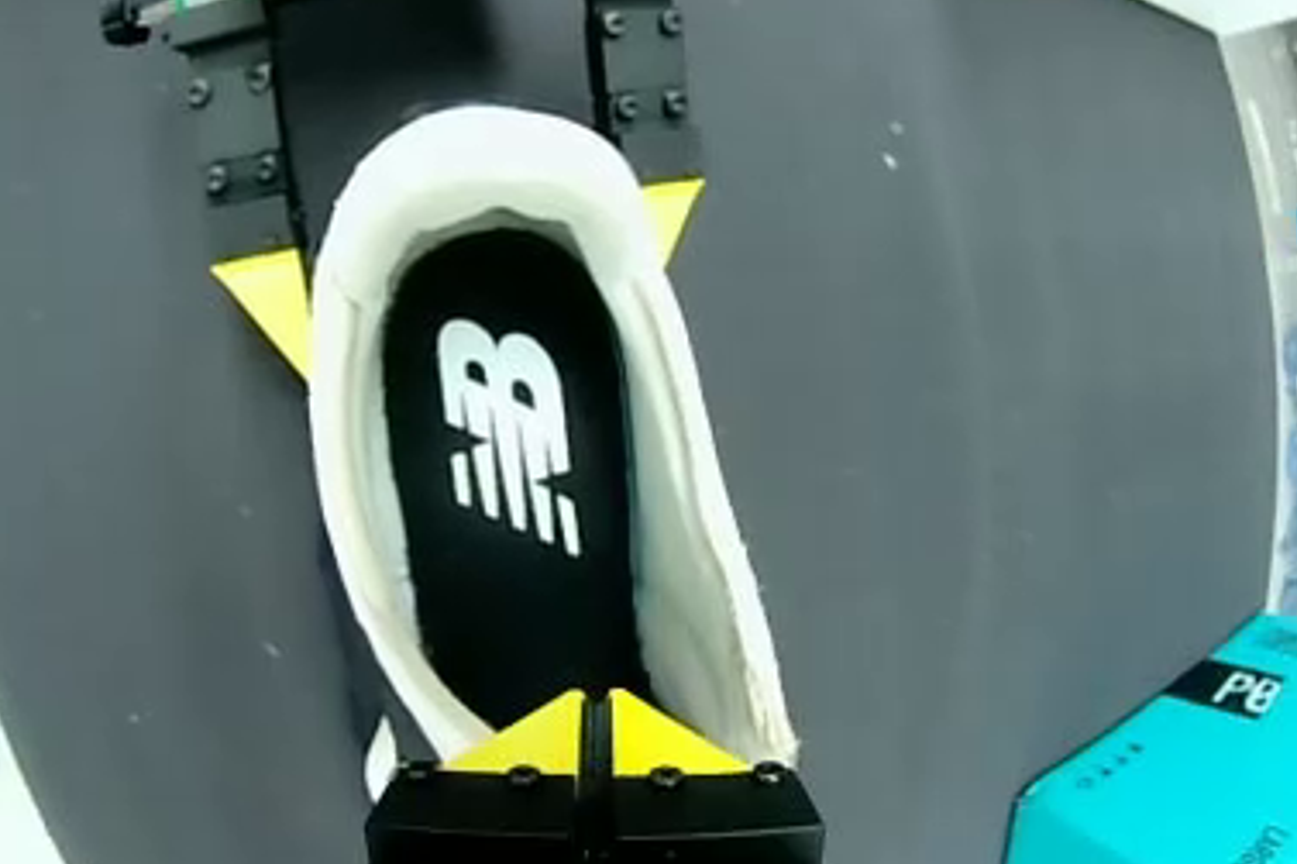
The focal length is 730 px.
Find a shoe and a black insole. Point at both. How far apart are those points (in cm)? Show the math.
Shoe: pixel (538, 545), depth: about 17.8 cm
Black insole: pixel (500, 345), depth: about 17.2 cm
Offset across the image: about 4.9 cm
Depth offset = 17.8 - 17.2 = 0.6 cm
Distance = sqrt(offset across the image^2 + depth offset^2) = sqrt(4.9^2 + 0.6^2) = 4.9 cm
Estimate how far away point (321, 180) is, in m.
0.20
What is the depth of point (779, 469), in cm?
23.7
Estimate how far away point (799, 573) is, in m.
0.24
